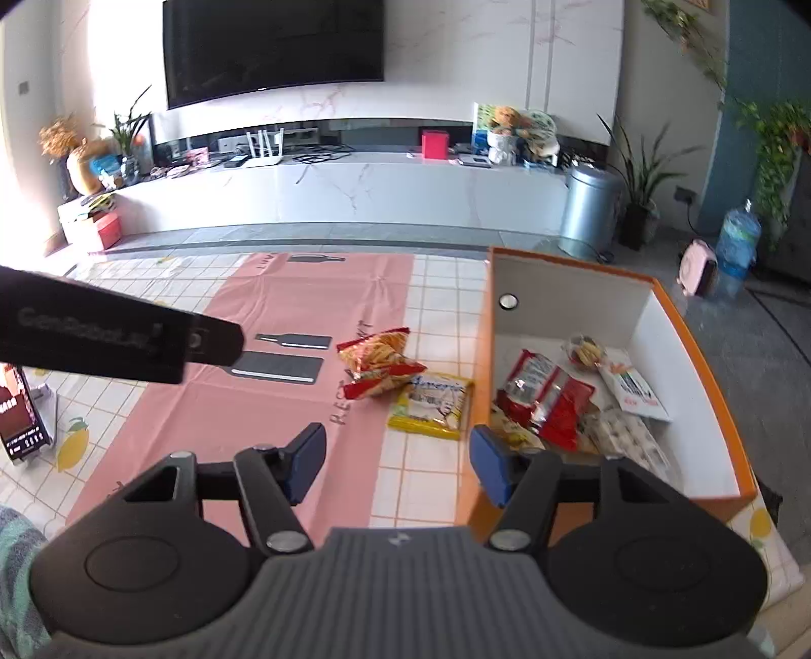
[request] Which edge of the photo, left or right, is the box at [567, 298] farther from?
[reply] left
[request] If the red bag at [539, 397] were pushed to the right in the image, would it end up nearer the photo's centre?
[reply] no
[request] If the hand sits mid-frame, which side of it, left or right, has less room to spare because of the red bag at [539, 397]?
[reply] right
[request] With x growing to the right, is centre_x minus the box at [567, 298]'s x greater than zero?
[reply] no
